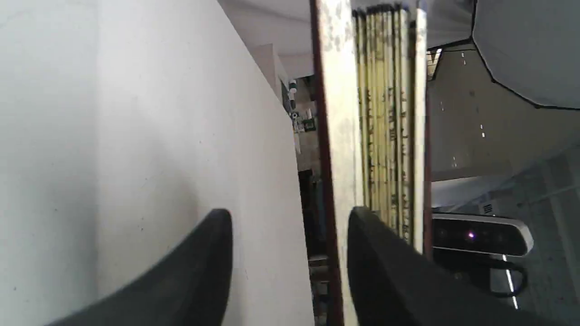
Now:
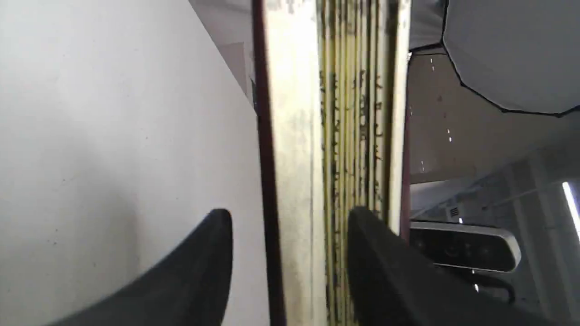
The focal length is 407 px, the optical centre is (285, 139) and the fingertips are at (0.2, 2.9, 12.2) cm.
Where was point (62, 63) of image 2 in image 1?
[141, 83]
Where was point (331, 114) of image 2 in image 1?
[366, 121]
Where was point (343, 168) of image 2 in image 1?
[377, 162]
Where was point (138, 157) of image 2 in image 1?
[198, 158]
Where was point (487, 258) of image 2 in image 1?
[502, 244]
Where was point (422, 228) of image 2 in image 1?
[442, 218]
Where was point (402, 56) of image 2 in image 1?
[420, 76]
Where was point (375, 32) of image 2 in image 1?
[399, 58]
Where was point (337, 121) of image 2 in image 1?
[371, 125]
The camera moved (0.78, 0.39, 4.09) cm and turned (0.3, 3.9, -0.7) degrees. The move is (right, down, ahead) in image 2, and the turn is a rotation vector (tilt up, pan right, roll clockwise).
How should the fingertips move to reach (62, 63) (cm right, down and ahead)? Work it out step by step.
Match in image 1: (141, 83)
Lens distortion: small
Without the rotation = (141, 83) rotated by (-0.3, -3.9, 0.7) degrees = (110, 82)
Parallax in x = 110 - 62 = 48 px
Pixels from centre = 110 - 285 = -175 px
Depth = (focal length * move right - pixels from centre * move ahead) / parallax = (407 * 0.78 - (-175) * 4.09) / 48 = (317.46 - (-715.75)) / 48 = 1033.21 / 48 = 21.5 cm
Right of the camera ~ -11.6 cm
Down from the camera ~ -4.0 cm
Offset = (right, down, depth) - fingertips = (-11.6, -4.0, 21.5) - (0.2, 2.9, 12.2) = (-11.8, -6.9, 9.3) cm
Between the fingers? no
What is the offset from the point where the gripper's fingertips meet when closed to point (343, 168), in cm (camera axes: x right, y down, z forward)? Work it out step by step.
Match in image 1: (377, 162)
Lens distortion: small
Without the rotation = (377, 162) rotated by (-0.3, -3.9, 0.7) degrees = (348, 165)
Parallax in x = 348 - 343 = 5 px, too small to triangulate
Depth ~ 13.6 cm
Right of the camera = (x - centre x) * depth / focal length = (343 - 285) * 13.6 / 407 = 1.9 cm
Down from the camera = (y - centre y) * depth / focal length = (168 - 139) * 13.6 / 407 = 1.0 cm
Offset = (right, down, depth) - fingertips = (1.9, 1.0, 13.6) - (0.2, 2.9, 12.2) = (1.7, -1.9, 1.4) cm
Between the fingers? no
